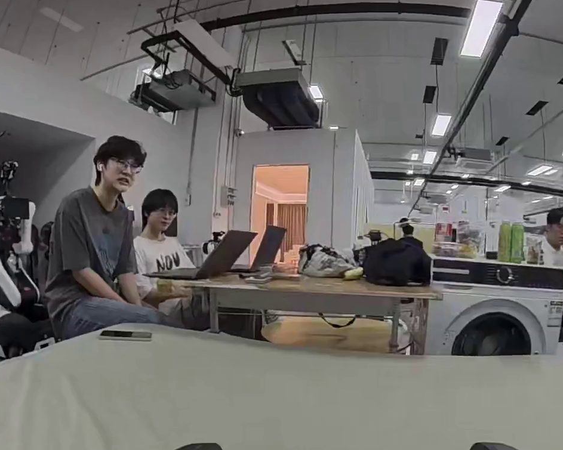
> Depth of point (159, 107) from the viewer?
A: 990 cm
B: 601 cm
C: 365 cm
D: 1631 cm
B: 601 cm
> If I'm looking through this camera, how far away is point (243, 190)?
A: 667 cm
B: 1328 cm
A: 667 cm
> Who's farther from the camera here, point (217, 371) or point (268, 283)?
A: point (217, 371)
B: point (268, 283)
B: point (268, 283)
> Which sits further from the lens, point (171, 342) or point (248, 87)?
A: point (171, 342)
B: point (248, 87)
B: point (248, 87)
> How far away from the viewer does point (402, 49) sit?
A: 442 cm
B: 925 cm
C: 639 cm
C: 639 cm
